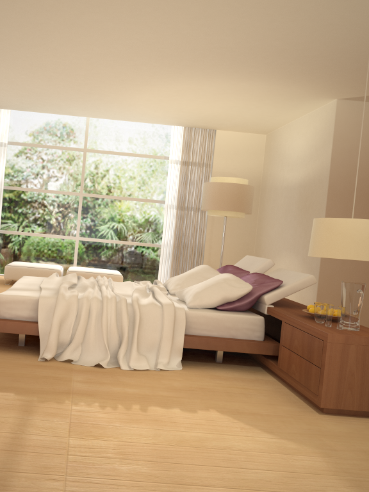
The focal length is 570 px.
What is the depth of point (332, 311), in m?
4.362
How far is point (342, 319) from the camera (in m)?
3.895
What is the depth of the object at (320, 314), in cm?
416.4
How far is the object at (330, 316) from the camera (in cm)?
400.8
